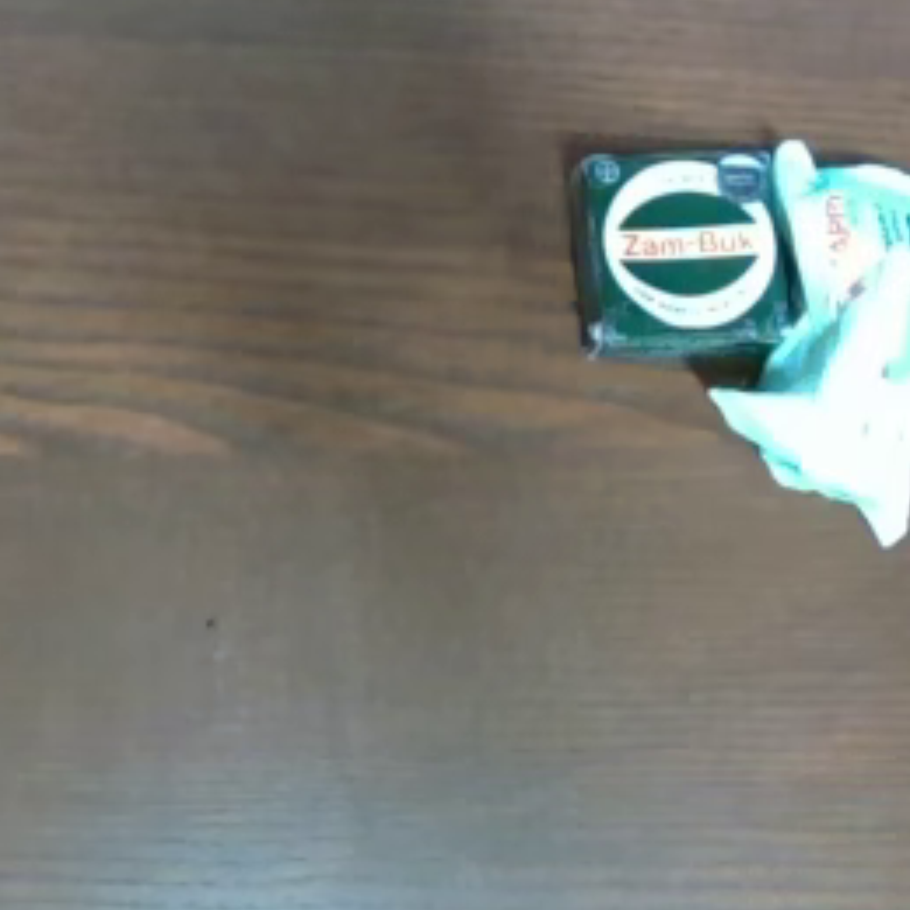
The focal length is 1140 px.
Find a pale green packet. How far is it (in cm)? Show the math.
Position in the image: (834, 414)
Edge pixels: (802, 489), (888, 168)
Size in the image = sqrt((888 - 802)^2 + (489 - 168)^2) = 332 px
Real size: about 11.0 cm
Distance from the camera = focal length * real size / size in the image = 1140 * 11.0 / 332 = 37.8 cm
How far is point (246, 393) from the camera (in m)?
0.366
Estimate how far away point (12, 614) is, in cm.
34.9
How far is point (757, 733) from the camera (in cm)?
36.5
